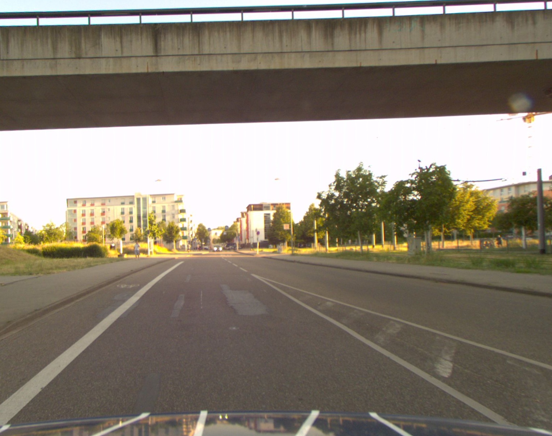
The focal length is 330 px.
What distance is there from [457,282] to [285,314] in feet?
28.4

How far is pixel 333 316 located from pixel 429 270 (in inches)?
450

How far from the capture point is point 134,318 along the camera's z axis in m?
6.66

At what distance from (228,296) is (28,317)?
17.5 ft

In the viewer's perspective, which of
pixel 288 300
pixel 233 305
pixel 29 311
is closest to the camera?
pixel 29 311

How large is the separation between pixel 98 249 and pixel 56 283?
22706mm

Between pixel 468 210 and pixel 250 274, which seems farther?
pixel 468 210

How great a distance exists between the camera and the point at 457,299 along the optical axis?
10.1 metres

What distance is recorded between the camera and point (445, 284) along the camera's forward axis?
43.9 feet

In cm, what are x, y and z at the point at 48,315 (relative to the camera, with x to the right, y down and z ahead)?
(-505, 216, 630)

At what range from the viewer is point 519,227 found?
34.1 metres

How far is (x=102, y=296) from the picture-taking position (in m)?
9.31

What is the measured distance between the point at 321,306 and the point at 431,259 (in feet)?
50.5

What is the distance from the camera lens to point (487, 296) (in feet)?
36.5

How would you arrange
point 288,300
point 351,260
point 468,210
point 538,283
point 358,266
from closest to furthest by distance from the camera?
point 288,300
point 538,283
point 358,266
point 351,260
point 468,210

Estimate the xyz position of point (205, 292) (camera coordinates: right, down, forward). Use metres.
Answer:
(-2.31, 2.43, 10.30)

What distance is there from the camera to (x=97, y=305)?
7.92 metres

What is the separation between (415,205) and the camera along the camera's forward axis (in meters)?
22.2

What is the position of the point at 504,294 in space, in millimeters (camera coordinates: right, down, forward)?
(6572, 2345, 11397)

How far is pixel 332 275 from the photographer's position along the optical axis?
54.6ft

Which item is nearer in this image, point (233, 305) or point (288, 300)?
point (233, 305)

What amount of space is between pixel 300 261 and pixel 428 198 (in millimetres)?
9258

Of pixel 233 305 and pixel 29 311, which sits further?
pixel 233 305
